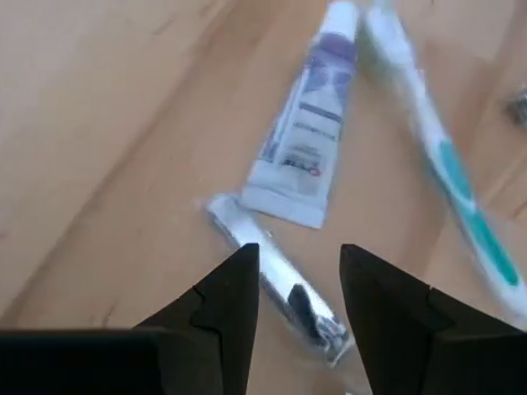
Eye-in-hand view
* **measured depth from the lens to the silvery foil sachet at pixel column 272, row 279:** 5.5 inches
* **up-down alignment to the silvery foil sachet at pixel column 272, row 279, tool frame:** 0.8 inches down
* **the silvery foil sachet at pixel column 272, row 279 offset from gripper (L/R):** 0.4 inches left
